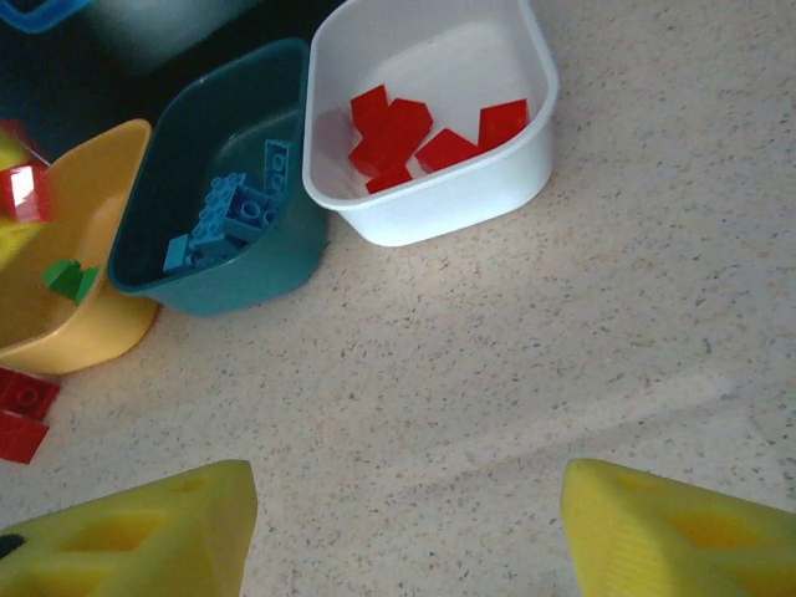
Which way should I jog the tool to line it up with the white bin seen at (449, 218), left or right? Reply in plain English.
Right, no doubt.

How far does the hand have to reach forward to get level with the orange-yellow bin seen at (87, 337)? Reply in plain English.
I'd say 9.7 inches.

If we only count the gripper's forward direction, how far is the white bin seen at (449, 218) from the fingertips? Reply in plain English.
Roughly 9.0 inches ahead of the tips.

Still short of the teal bin seen at (236, 286) after the jaws advance 5 inches straight ahead? (yes/no)
Yes.

